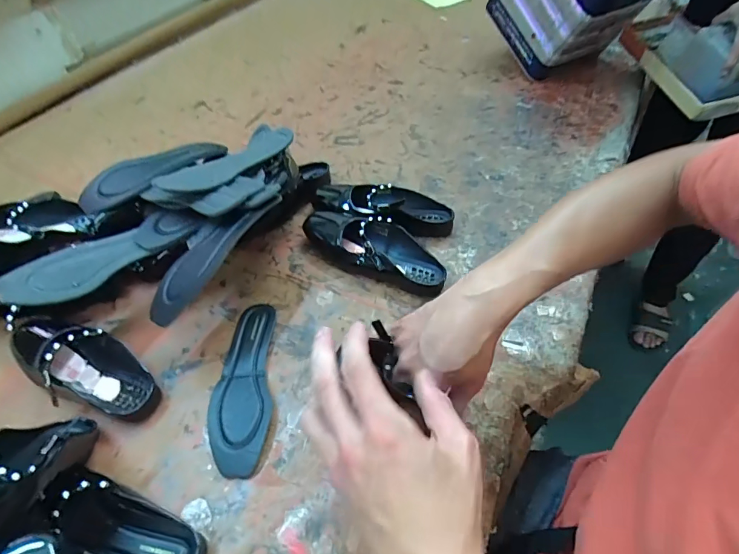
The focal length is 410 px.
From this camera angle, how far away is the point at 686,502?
0.27 metres

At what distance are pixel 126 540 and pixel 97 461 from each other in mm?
101

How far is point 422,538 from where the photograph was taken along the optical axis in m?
0.21

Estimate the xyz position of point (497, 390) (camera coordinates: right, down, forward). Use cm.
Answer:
(15.2, 13.5, 48.6)

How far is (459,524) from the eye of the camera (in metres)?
0.22

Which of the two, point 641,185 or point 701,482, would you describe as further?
point 641,185

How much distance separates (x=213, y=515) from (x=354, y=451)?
277 mm

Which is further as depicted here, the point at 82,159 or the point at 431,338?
the point at 82,159

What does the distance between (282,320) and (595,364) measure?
116.2cm

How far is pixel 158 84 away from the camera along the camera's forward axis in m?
1.07

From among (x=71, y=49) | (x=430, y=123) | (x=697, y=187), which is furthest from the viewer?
(x=71, y=49)

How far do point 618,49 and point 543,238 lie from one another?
3.170 feet

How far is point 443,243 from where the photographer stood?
2.097 feet

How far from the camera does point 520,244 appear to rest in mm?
378

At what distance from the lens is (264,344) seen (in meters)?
0.55

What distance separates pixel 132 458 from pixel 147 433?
0.03 meters

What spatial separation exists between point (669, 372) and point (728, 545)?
4.68 inches

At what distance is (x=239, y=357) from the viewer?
53.0 centimetres

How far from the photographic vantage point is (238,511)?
422 mm

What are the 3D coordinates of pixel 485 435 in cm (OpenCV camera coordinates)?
(13.0, 17.8, 45.7)

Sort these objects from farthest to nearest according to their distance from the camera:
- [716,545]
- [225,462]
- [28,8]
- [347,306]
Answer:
[28,8] > [347,306] > [225,462] > [716,545]

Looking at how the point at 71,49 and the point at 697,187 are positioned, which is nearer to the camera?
the point at 697,187

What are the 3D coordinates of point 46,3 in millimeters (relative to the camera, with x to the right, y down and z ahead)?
(-773, -653, 1014)
